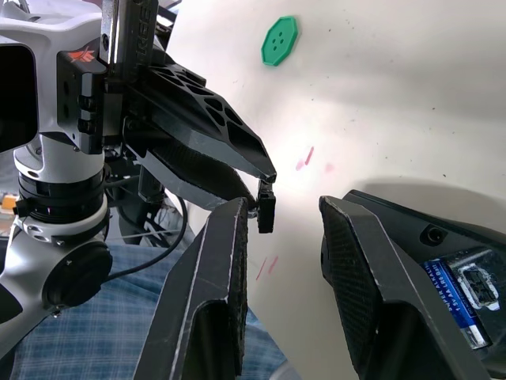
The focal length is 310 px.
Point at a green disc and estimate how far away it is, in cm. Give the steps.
Pixel: (277, 50)
Opposite edges: (267, 65), (292, 16)
Apparent span = sqrt((292 - 267)^2 + (65 - 16)^2) = 55 px
True span: about 4.8 cm
Depth = focal length * true span / apparent span = 310 * 4.8 / 55 = 27.1 cm
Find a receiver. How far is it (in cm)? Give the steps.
Pixel: (264, 213)
Opposite edges: (266, 183), (266, 233)
Apparent span = 233 - 183 = 50 px
True span: about 1.7 cm
Depth = focal length * true span / apparent span = 310 * 1.7 / 50 = 10.5 cm
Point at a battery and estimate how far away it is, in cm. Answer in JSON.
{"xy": [451, 294], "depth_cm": 12.7}
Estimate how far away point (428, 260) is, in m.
0.133
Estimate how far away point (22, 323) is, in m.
0.263
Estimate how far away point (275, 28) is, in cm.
29.9
